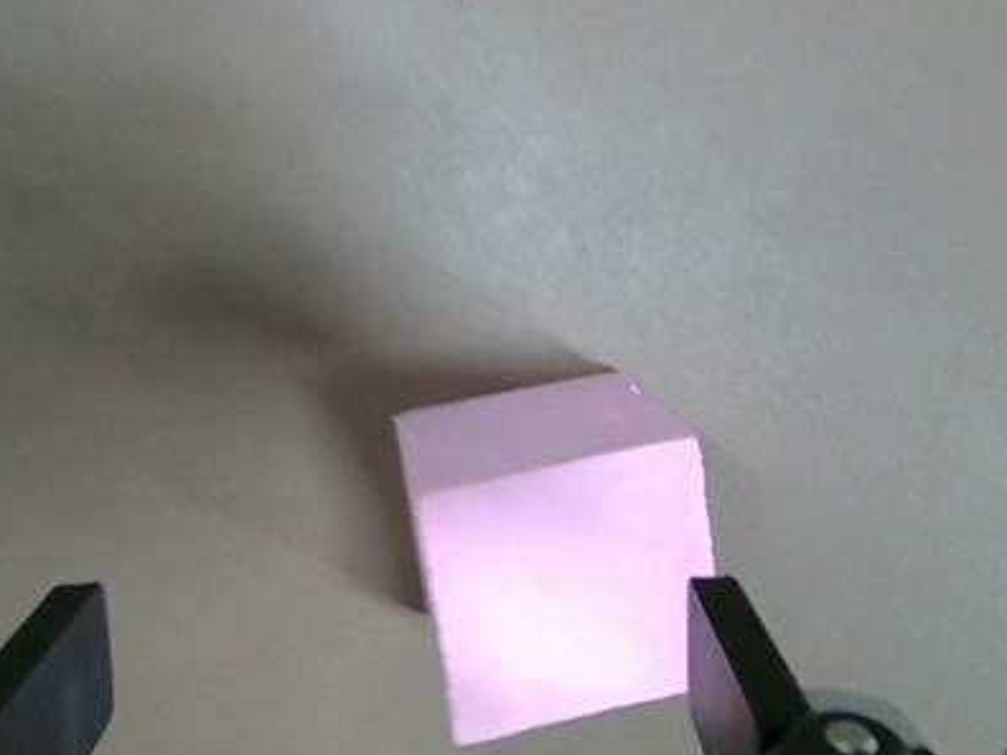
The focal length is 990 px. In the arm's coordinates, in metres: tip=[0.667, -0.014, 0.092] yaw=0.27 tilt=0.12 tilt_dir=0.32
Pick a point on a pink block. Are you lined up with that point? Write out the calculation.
Pink block: pixel (555, 575)
Going straight down, the gripper lands at: (376, 420)
Offset right in the picture: about 0.034 m
Offset up in the picture: about -0.016 m
Picture right, in the arm's axes = (cos(yaw), sin(yaw)) = (cos(0.27), sin(0.27)) = (0.964, 0.267)
Picture up, in the arm's axes = (-sin(yaw), cos(yaw)) = (-0.267, 0.964)
Move = offset right * picture right + offset up * picture up = 0.034 * (0.964, 0.267) + (-0.016) * (-0.267, 0.964) = (0.037, -0.006) m
Goal = tip + move = (0.667, -0.014) + (0.037, -0.006) = (0.704, -0.020) m
Length of the move = sqrt(0.037^2 + (-0.006)^2) = 0.037 m
Lined up (within 0.02 m)? 0.037 >= 0.02, so no
